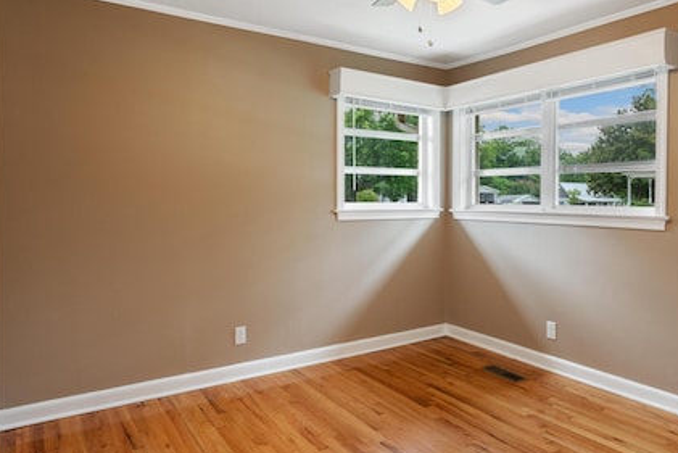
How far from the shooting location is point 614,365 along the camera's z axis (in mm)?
3187

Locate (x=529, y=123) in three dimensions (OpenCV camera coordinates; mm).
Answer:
(1474, -799, 3840)

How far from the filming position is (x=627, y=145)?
3.13m

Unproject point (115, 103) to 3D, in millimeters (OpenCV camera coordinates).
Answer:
(-1328, -742, 3311)

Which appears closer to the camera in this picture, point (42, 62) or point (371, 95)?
point (42, 62)

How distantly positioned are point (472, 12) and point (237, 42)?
5.26 feet

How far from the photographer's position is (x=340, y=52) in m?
4.04

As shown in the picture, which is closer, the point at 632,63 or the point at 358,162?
the point at 632,63

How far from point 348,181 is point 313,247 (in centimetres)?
62

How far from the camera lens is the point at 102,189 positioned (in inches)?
130

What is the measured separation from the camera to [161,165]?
3.45 meters

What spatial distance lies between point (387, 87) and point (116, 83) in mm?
1920

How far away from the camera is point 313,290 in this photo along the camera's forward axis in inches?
157

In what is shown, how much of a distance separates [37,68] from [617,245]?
359 centimetres

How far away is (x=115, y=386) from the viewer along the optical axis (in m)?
3.37

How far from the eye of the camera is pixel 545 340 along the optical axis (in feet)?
12.0

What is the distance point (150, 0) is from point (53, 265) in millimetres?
1664

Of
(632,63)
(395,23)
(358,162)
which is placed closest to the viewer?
(632,63)

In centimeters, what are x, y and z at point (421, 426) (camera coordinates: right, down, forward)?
(47, 111, 288)

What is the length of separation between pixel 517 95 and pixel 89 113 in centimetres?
287

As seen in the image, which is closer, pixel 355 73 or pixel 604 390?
pixel 604 390

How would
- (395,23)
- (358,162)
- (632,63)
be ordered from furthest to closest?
(358,162) > (395,23) > (632,63)

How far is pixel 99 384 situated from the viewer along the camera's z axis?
3.33 meters
